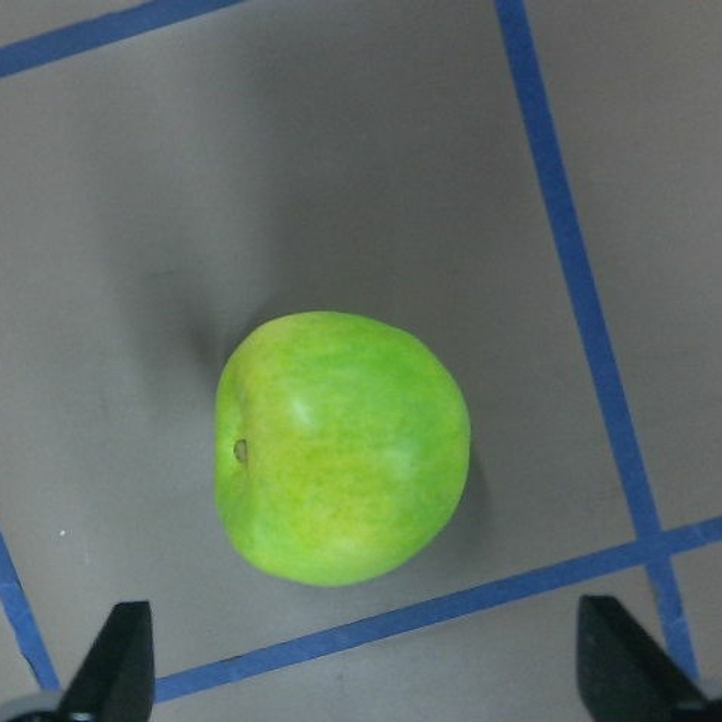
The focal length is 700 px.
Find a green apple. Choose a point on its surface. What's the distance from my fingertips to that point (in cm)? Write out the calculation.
Where the fingertips would meet: at (360, 613), depth ≈ 16.0 cm
Green apple: at (343, 420), depth ≈ 18.2 cm
Forward = object depth - fingertip depth = 18.2 - 16.0 = 2.2 cm
Right of the fingertips ≈ -0.3 cm
Down from the fingertips ≈ -4.3 cm
Distance = sqrt(forward^2 + right^2 + down^2) = sqrt(2.2^2 + (-0.3)^2 + (-4.3)^2) = 4.8 cm
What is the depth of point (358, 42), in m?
0.24
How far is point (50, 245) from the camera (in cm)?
24.6
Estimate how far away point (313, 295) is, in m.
0.25
